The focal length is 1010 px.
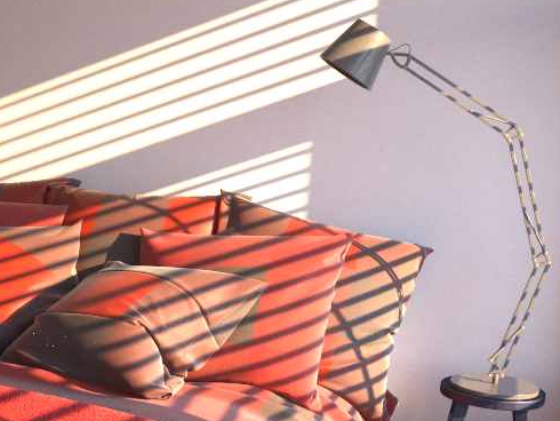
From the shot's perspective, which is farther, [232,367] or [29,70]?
[29,70]

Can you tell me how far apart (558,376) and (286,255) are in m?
1.16

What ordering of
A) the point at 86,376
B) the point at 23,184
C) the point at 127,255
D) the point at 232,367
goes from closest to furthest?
the point at 86,376 → the point at 232,367 → the point at 127,255 → the point at 23,184

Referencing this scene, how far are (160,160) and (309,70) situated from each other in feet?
2.16

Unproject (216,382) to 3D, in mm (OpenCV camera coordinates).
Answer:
(-193, 523, 3045)

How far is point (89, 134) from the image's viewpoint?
3955 mm

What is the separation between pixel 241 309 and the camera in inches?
120

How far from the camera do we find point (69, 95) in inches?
156

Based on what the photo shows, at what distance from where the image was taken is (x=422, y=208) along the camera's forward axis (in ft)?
12.2

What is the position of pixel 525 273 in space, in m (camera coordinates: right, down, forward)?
(0.87, 0.23, 3.65)

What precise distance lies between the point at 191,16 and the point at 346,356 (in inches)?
56.1

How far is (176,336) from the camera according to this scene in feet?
9.51

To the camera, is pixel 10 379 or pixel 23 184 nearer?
pixel 10 379

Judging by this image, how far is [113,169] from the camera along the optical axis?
3944 mm

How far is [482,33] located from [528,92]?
0.84 ft

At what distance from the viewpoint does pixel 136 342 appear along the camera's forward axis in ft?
9.19

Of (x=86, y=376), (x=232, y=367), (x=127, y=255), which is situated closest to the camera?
(x=86, y=376)

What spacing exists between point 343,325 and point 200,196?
76cm

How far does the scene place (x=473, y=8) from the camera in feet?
11.9

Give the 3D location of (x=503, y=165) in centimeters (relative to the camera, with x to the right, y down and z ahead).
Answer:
(78, -15, 364)

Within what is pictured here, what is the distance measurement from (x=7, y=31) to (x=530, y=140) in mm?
2025

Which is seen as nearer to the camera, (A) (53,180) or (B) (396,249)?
(B) (396,249)

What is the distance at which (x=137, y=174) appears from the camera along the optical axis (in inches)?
154
